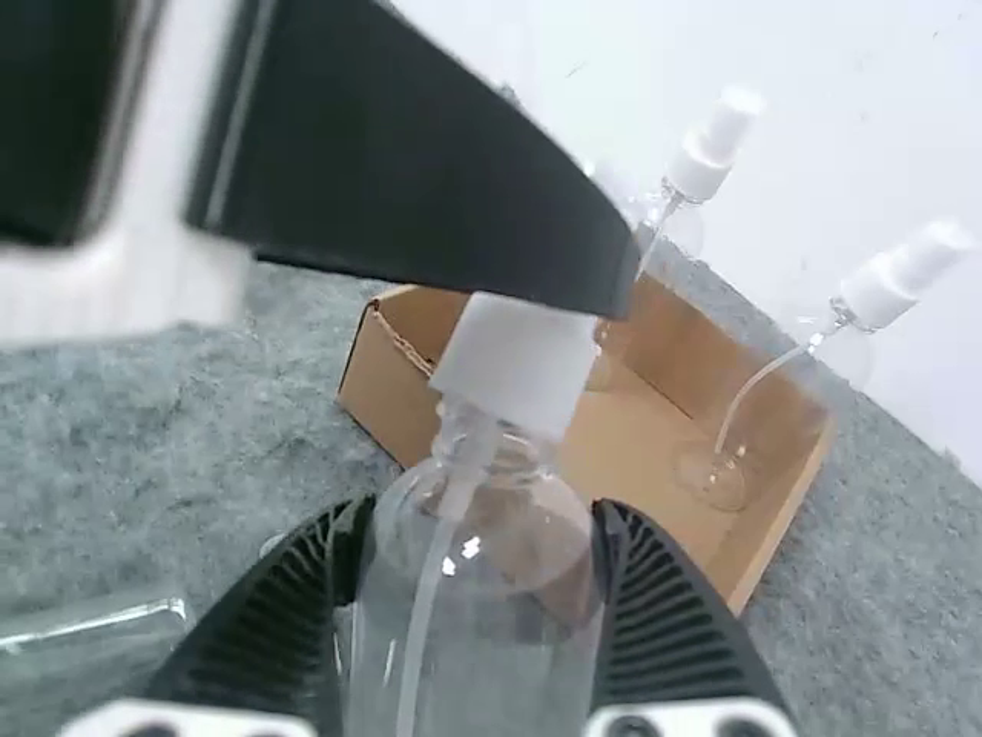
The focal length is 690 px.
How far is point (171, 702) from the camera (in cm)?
8.0
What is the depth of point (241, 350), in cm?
28.3
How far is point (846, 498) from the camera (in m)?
0.374
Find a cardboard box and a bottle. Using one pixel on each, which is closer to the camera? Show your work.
Cardboard box: pixel (663, 398), depth ≈ 36.9 cm
Bottle: pixel (479, 605), depth ≈ 11.7 cm
Depths: 11.7 < 36.9
Closer: bottle
